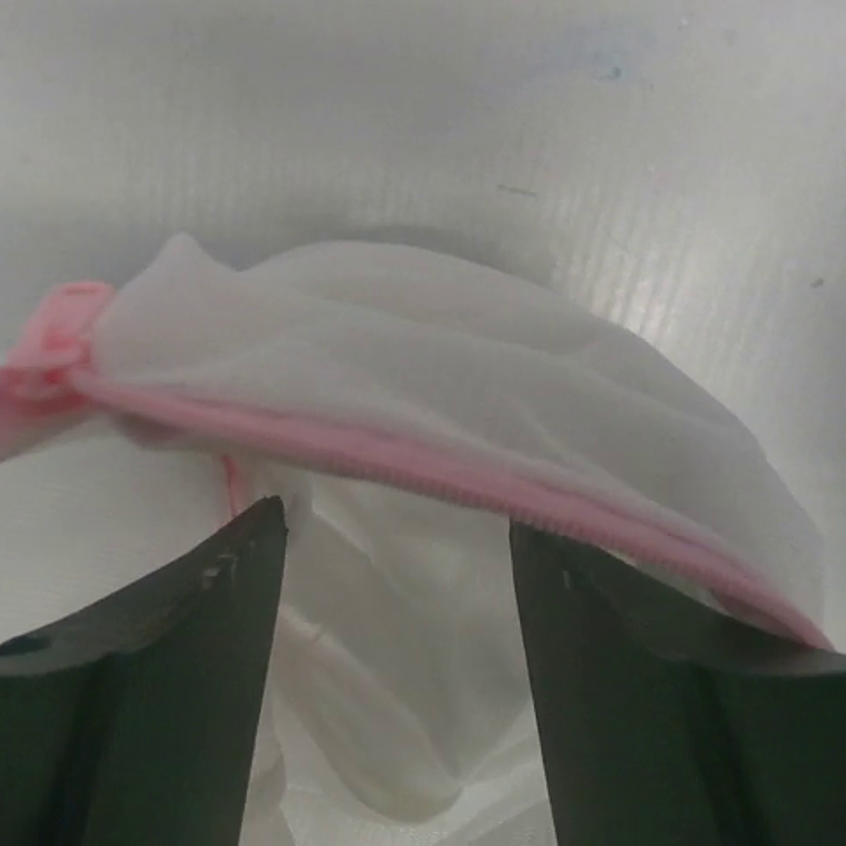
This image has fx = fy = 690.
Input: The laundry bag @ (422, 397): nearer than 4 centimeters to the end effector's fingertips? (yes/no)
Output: No
